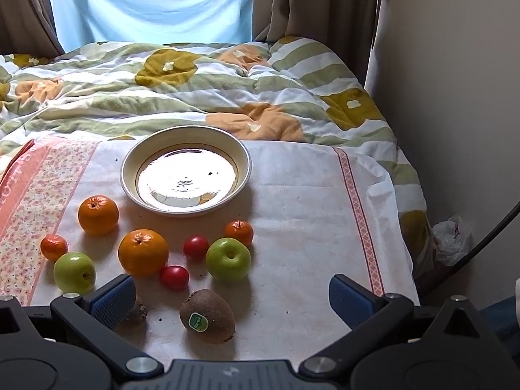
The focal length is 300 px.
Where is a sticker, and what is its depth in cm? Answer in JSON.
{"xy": [197, 321], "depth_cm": 29.2}
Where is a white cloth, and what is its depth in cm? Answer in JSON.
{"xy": [296, 206], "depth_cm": 44.2}
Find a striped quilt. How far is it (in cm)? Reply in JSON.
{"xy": [287, 90], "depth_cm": 94.8}
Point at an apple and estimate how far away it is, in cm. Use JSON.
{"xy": [228, 257], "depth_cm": 33.6}
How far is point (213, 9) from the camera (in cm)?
137.2
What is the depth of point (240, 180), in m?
0.450
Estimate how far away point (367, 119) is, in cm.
85.3
